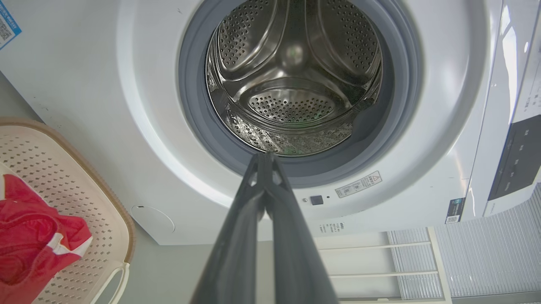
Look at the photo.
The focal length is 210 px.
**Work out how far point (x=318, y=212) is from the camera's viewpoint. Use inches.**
I'd estimate 16.6 inches.

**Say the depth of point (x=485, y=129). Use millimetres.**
275 millimetres from the camera.

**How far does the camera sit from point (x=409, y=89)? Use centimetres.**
Somewhere near 27.7 centimetres.

